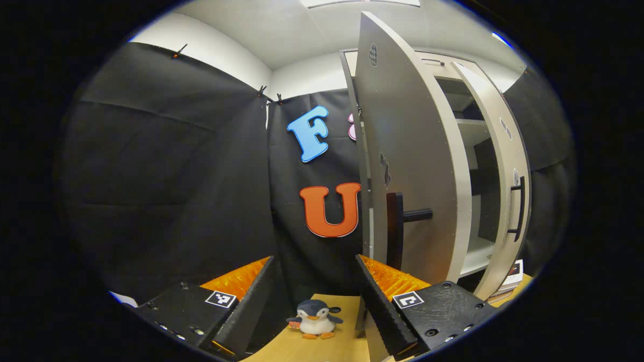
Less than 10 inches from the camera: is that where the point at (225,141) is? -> Nope
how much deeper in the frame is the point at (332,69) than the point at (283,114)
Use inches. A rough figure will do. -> 7
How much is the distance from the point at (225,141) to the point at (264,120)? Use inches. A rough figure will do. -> 14
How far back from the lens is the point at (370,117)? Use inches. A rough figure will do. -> 12
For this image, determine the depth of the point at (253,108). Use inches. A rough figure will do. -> 33
